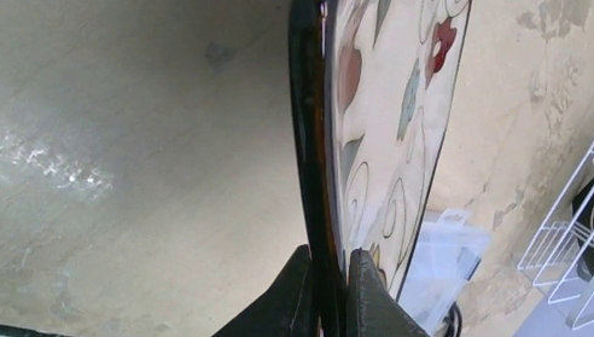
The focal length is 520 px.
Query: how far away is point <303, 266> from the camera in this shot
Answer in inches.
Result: 4.7
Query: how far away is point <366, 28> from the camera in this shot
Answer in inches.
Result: 4.6
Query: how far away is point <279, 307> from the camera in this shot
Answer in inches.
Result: 3.8
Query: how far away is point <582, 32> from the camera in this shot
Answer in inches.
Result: 18.8
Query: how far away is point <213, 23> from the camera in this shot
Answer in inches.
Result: 10.6
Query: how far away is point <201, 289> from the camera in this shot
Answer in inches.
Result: 14.2
